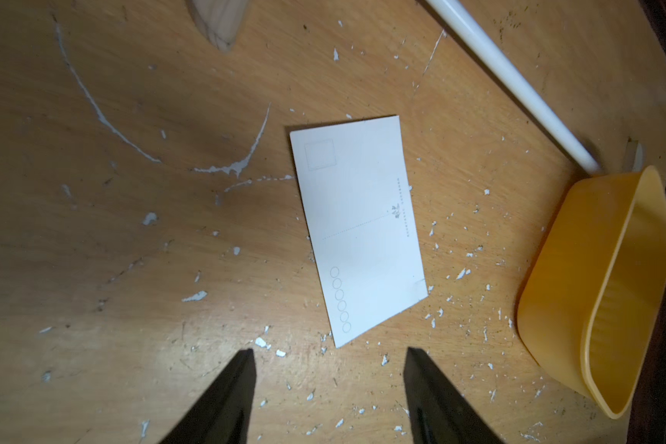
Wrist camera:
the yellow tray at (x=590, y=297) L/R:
right
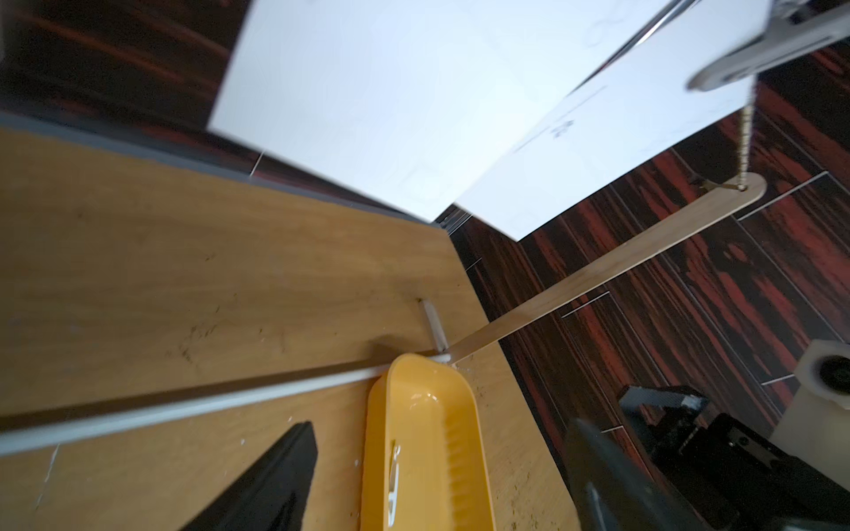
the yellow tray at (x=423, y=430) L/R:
left
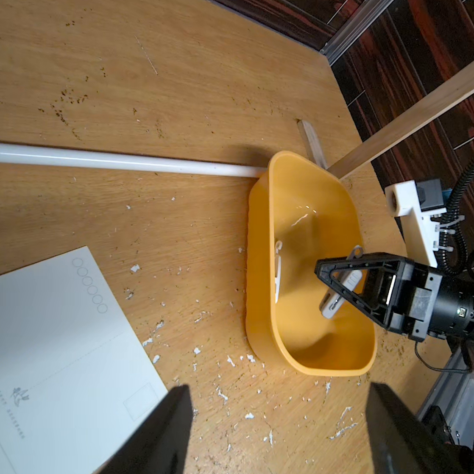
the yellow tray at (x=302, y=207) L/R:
right
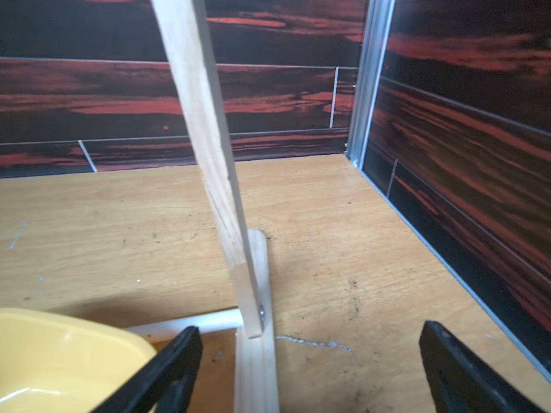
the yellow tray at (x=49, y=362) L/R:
left
